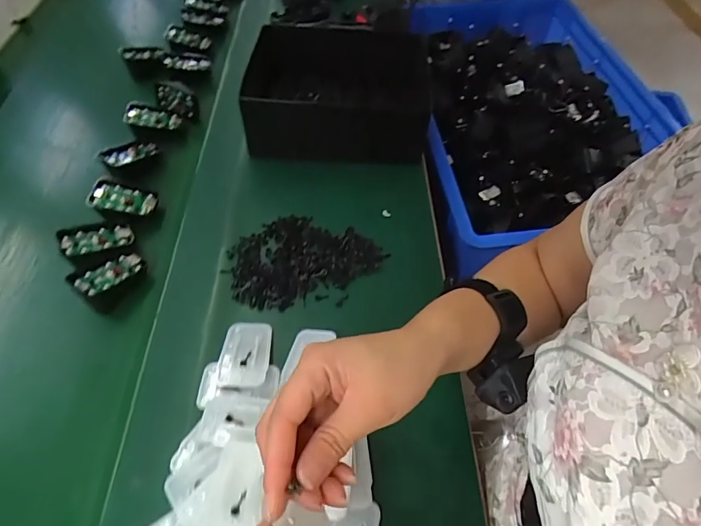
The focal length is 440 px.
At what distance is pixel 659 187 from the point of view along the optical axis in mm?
224

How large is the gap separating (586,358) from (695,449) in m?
0.06

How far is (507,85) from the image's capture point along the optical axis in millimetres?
712

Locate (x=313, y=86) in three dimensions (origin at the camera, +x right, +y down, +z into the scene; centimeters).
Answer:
(-5.9, -28.2, 69.6)

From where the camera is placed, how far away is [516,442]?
0.37 m

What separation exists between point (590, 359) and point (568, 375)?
0.59 inches

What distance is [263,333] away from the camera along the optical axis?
428 millimetres

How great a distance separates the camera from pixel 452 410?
1.236ft

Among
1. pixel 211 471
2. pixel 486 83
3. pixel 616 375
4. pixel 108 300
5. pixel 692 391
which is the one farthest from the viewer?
pixel 486 83

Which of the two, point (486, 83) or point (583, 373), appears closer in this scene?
point (583, 373)

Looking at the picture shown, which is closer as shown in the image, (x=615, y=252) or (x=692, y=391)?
(x=692, y=391)

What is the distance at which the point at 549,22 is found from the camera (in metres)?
0.79

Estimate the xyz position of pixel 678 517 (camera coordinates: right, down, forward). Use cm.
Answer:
(13.9, 10.8, 18.6)

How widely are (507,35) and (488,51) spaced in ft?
0.21

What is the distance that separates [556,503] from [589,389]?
0.214 ft

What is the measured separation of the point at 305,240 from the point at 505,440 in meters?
0.28

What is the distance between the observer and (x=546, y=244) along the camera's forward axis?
0.38 m

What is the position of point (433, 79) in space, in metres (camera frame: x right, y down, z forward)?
(0.142, -0.314, 0.746)

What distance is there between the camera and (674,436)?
195 millimetres

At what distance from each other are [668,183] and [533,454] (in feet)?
0.54

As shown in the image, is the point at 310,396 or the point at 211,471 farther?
the point at 211,471

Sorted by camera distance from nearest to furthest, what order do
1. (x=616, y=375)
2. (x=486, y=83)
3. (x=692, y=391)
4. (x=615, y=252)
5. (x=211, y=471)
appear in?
(x=692, y=391) → (x=616, y=375) → (x=615, y=252) → (x=211, y=471) → (x=486, y=83)

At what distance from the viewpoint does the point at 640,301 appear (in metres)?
0.23
